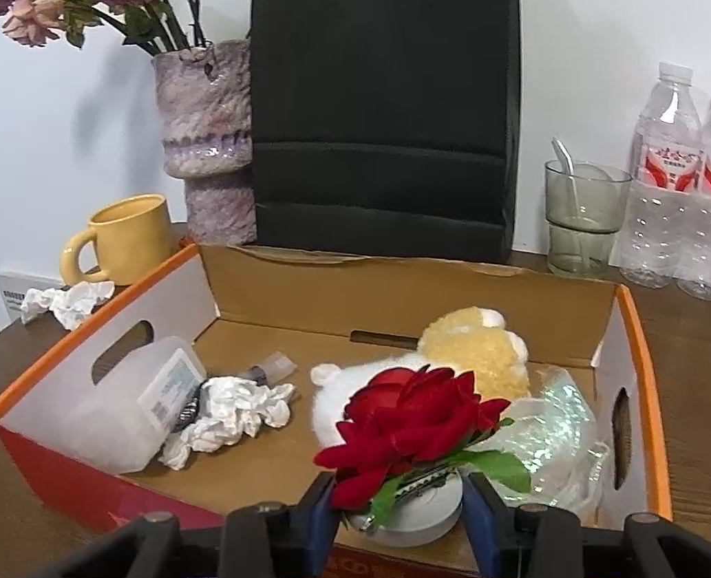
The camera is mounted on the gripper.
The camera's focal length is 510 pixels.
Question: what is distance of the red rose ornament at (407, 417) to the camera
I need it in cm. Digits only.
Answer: 12.8

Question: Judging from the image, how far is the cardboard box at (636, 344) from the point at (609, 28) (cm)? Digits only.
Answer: 35.6

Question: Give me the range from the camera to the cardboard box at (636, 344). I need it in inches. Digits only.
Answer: 9.6

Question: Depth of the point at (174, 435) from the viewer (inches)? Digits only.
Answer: 11.0

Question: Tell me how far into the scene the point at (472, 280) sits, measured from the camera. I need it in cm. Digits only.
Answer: 34.3

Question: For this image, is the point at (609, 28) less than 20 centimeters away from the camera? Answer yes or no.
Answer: No

